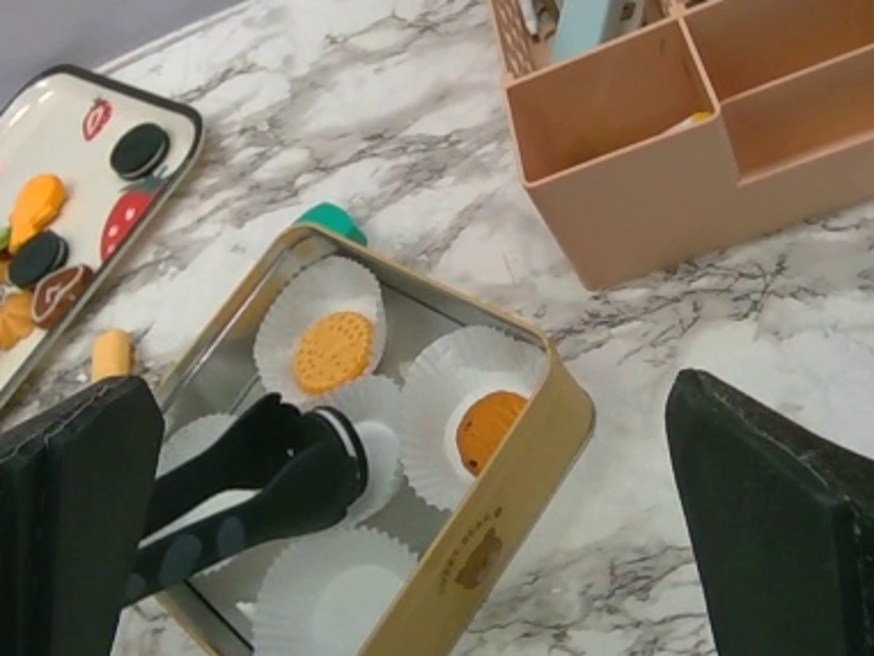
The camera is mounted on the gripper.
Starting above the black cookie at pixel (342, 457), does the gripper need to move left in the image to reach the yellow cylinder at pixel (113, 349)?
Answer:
yes
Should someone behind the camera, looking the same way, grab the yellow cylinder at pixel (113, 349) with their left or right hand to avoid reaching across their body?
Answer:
left
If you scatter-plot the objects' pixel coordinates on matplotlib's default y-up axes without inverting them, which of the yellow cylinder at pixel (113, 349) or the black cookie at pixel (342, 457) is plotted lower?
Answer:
the yellow cylinder
